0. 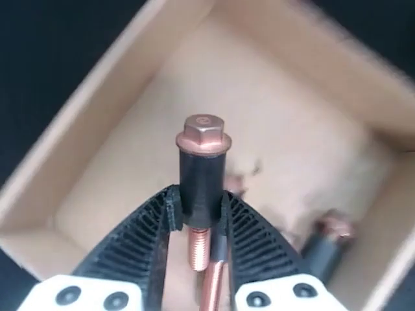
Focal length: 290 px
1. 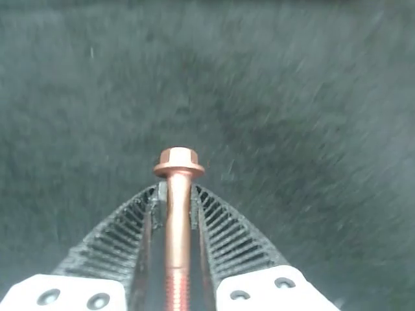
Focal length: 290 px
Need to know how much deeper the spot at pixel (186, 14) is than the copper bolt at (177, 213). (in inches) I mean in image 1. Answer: 0.8 in.
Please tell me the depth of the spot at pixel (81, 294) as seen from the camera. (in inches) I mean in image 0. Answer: Depth: 2.9 in.
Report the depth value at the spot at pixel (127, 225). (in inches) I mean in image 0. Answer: 4.0 in, roughly.
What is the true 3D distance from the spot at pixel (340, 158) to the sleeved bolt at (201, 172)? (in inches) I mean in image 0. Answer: Estimated: 3.5 in.
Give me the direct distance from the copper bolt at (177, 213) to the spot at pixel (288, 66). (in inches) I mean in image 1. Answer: Straight line: 3.6 in.
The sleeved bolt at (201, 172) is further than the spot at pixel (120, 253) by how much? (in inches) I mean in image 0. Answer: The sleeved bolt at (201, 172) is farther by 0.9 in.
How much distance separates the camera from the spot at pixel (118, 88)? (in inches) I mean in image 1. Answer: Roughly 5.3 in.
